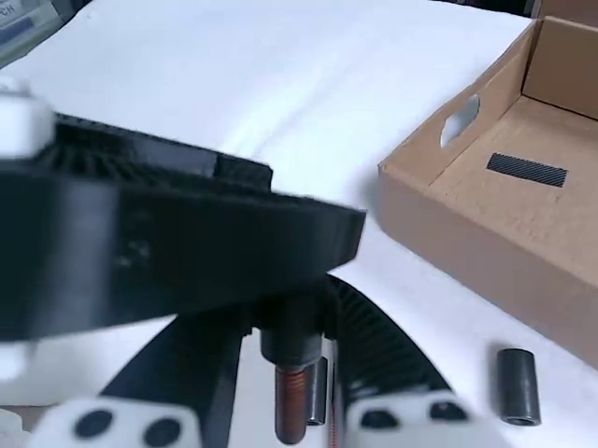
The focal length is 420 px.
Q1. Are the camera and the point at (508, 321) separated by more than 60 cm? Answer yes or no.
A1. No

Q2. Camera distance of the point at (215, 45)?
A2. About 49.0 cm

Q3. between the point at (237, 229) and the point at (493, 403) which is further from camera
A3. The point at (493, 403)

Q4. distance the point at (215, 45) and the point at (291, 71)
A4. About 11.7 cm

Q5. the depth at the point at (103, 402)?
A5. About 7.7 cm

